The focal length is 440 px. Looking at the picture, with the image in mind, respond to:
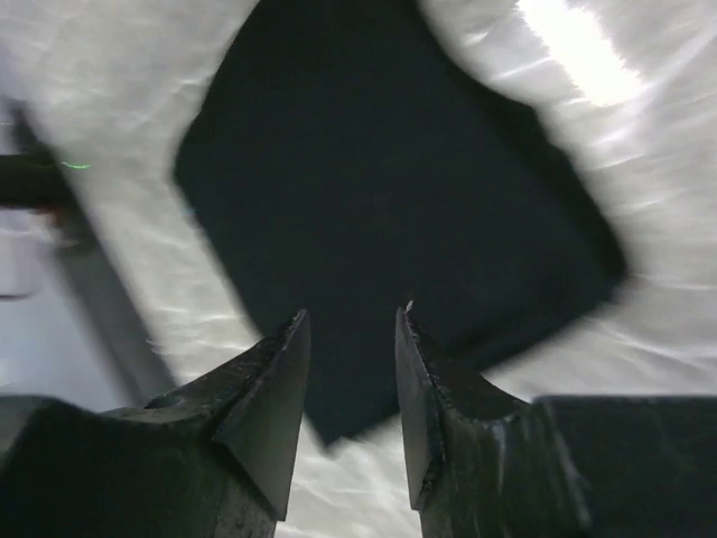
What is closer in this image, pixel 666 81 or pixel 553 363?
pixel 666 81

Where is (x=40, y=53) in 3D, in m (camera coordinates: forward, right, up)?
(0.497, -0.372, 0.243)

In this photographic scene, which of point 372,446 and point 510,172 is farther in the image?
point 372,446

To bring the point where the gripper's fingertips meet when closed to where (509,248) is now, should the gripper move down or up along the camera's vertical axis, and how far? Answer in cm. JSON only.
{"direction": "up", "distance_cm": 2.9}

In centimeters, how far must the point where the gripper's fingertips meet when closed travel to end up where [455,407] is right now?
8.0

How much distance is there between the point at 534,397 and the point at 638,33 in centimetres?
19.2

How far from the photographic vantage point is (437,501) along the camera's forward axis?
6.4 centimetres

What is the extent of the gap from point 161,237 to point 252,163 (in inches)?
6.20

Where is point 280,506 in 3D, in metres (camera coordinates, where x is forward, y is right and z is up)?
(0.102, -0.020, -0.056)

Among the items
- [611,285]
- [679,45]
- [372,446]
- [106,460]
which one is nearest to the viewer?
[106,460]

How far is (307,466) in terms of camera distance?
0.38 m

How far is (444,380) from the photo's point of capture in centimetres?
8.8

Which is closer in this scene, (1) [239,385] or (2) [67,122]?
(1) [239,385]

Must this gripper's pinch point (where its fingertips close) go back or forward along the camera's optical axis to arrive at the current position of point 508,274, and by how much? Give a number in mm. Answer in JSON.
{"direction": "forward", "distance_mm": 97}

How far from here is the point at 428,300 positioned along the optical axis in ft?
0.91

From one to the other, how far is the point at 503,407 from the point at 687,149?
0.616 ft

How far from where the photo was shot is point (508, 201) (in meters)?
0.24

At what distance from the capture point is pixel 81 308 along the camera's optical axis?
56.3cm

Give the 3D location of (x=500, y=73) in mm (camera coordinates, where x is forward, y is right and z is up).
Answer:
(231, 70, 102)

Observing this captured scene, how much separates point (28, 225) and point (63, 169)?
13.9cm

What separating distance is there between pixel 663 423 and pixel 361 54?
10.95 inches

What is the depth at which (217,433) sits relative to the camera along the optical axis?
0.207ft

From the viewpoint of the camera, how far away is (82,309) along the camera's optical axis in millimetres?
561

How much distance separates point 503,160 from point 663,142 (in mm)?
73

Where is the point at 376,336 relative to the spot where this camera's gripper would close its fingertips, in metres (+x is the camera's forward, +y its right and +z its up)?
(0.157, 0.012, -0.030)

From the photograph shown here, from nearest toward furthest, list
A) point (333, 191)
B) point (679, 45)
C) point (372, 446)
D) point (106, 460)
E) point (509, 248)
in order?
point (106, 460) → point (679, 45) → point (509, 248) → point (333, 191) → point (372, 446)

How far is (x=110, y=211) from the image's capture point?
0.48m
